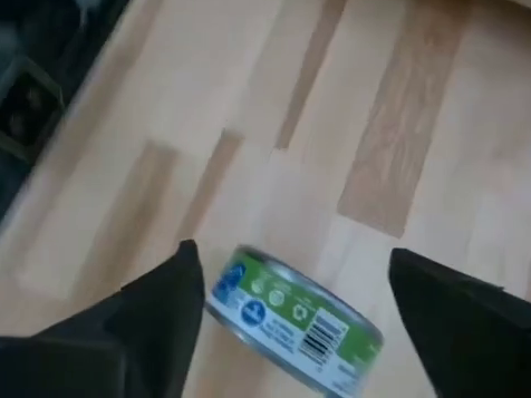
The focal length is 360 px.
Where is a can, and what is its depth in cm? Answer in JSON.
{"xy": [287, 316], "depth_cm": 12.8}
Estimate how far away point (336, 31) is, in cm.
26.6
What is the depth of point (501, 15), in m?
0.279
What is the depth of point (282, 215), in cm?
23.0
